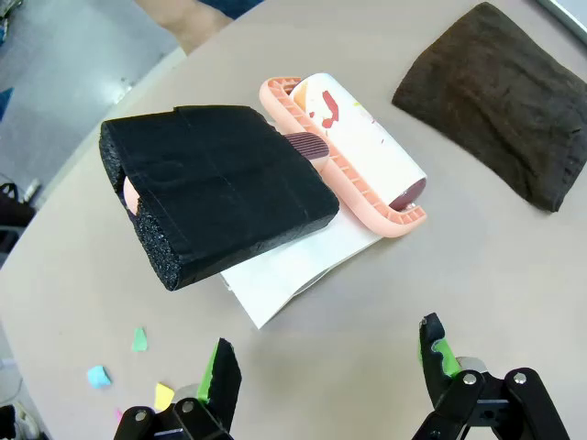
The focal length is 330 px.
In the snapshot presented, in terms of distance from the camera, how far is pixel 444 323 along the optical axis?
0.724 feet

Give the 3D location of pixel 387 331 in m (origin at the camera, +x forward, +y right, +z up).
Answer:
(0.227, 0.068, -0.077)

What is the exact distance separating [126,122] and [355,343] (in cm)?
20.4

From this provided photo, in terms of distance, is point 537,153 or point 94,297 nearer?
point 537,153

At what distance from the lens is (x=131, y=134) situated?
12.5 cm

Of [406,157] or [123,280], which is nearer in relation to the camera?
[406,157]

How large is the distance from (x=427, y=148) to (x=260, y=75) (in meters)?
0.16

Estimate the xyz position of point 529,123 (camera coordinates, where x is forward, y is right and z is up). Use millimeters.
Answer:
(222, 199, 86)

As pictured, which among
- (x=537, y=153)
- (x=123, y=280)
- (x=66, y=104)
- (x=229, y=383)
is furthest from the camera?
(x=66, y=104)

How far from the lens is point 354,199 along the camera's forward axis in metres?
0.19

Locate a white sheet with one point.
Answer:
(285, 276)

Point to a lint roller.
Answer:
[367, 137]

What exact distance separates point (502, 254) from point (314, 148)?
166 mm

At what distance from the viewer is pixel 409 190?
0.626 feet

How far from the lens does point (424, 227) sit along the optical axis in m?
0.24

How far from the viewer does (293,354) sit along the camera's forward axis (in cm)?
23.6

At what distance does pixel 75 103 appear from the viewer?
3.358 ft

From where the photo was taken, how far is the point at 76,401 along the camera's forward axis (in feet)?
0.86

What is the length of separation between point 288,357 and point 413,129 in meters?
0.20
